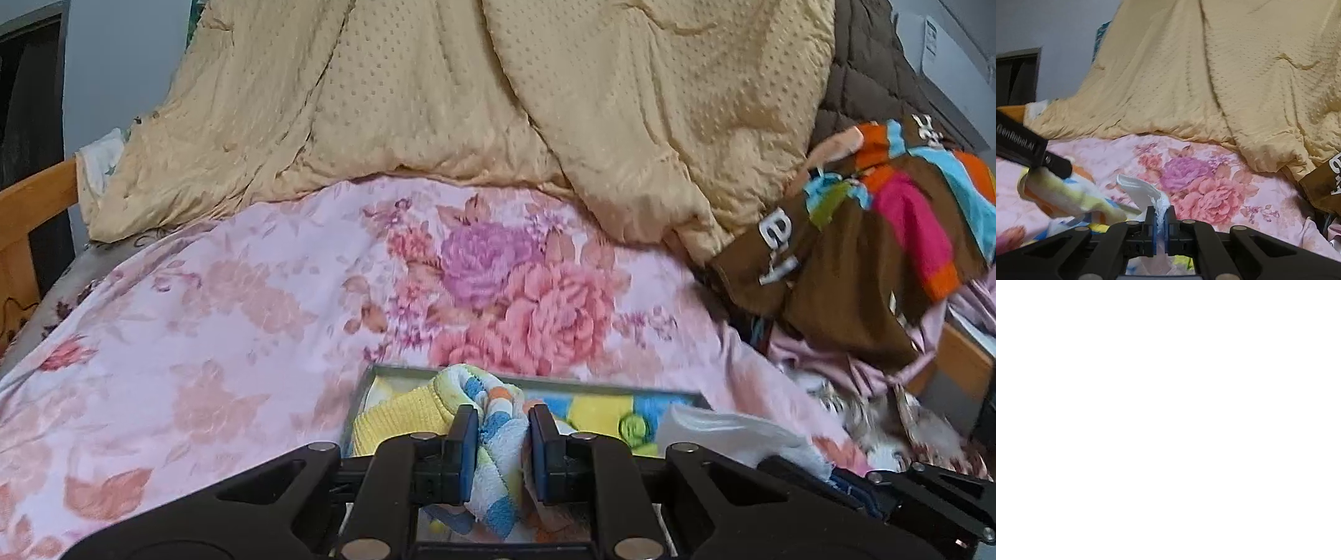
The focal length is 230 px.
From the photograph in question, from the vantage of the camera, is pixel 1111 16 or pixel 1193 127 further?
pixel 1111 16

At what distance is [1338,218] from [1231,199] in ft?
0.88

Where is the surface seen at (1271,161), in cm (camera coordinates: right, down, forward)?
(26.2, 5.2, 55.4)

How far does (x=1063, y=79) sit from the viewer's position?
1.36 meters

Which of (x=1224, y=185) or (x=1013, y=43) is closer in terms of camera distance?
(x=1224, y=185)

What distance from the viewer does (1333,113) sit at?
57.6 cm

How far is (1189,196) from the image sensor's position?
0.56 m

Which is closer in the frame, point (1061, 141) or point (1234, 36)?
point (1061, 141)

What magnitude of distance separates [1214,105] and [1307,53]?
462mm

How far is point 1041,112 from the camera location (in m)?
0.72

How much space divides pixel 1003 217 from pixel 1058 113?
21.18 inches

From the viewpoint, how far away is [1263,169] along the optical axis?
0.58 meters

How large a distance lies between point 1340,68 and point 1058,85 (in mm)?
1492

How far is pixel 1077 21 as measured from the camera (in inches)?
50.95

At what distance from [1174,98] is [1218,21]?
44.0 centimetres

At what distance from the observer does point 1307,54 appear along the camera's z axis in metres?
0.77

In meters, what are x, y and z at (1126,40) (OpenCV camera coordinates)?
(-0.206, -0.496, 1.080)

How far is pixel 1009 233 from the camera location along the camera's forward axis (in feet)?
0.95

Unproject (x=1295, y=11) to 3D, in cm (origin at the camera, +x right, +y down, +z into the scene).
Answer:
(58.0, -59.8, 84.0)

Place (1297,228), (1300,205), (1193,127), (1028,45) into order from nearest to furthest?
1. (1297,228)
2. (1300,205)
3. (1193,127)
4. (1028,45)

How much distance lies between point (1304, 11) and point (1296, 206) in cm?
86.5

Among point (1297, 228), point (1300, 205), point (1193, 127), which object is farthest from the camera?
point (1193, 127)

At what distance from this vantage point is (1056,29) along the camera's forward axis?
135.0 centimetres
